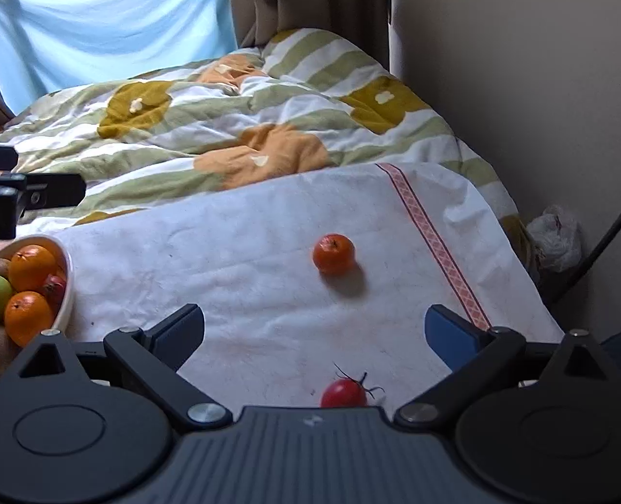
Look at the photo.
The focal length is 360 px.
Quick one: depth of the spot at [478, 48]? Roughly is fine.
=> I'd say 812 millimetres.
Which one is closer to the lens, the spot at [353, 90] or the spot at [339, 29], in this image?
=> The spot at [353, 90] is nearer the lens.
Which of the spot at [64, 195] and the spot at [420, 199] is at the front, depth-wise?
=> The spot at [64, 195] is nearer the lens.
